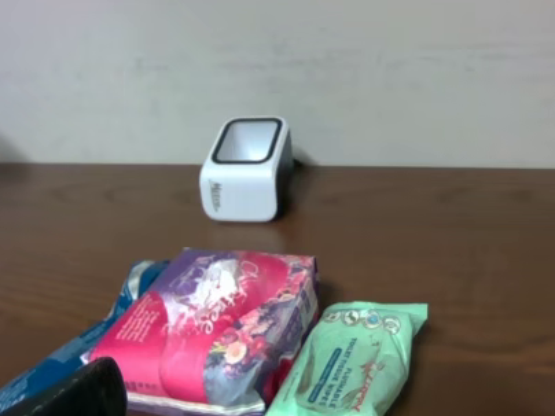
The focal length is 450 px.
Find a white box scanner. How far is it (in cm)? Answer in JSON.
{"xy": [250, 161], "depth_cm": 48.2}
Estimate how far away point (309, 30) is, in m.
0.535
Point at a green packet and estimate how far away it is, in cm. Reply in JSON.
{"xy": [345, 380], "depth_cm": 26.7}
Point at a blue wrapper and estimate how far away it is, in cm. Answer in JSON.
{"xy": [61, 365], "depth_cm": 29.2}
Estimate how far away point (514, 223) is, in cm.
46.4
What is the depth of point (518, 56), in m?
0.507
